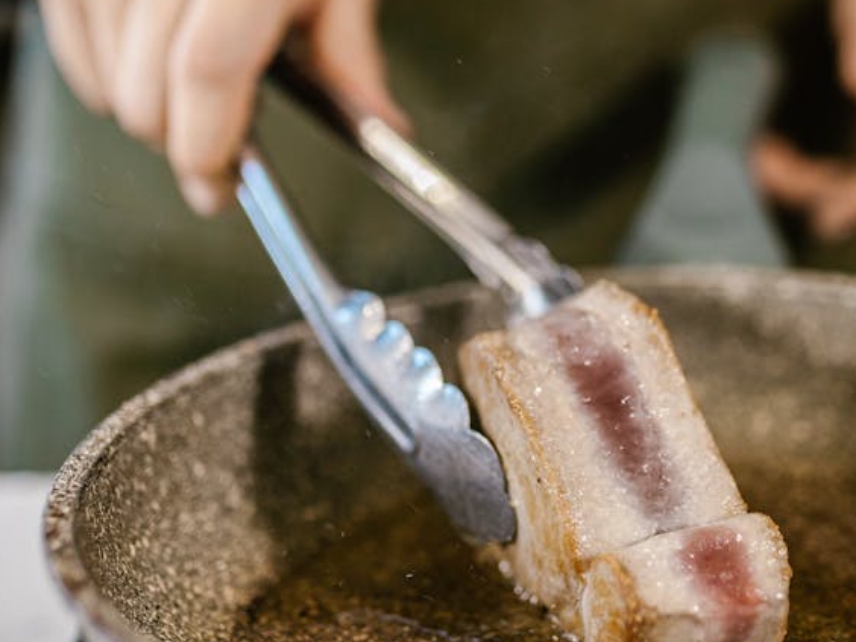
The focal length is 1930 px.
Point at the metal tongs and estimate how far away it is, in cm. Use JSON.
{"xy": [384, 339], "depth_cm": 52.2}
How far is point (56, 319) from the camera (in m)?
0.78
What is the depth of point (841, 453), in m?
0.59
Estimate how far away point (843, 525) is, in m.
0.56
